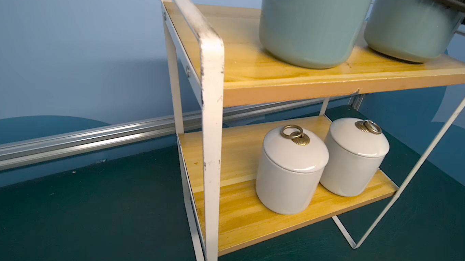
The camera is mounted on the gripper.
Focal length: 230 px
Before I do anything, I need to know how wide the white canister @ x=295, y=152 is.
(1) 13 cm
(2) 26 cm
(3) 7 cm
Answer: 3
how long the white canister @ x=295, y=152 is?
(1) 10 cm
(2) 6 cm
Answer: 1
